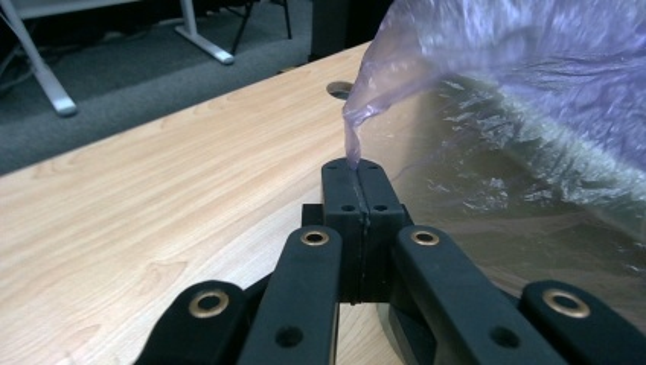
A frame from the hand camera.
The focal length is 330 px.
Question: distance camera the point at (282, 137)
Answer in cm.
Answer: 37.3 centimetres

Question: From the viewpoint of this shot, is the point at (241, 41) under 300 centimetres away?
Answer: yes

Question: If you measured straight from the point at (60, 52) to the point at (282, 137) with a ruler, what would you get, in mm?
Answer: 1870 millimetres

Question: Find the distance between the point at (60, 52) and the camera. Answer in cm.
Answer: 162.3 centimetres

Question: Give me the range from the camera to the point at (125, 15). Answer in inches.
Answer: 69.4 inches

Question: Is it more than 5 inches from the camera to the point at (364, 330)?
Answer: yes

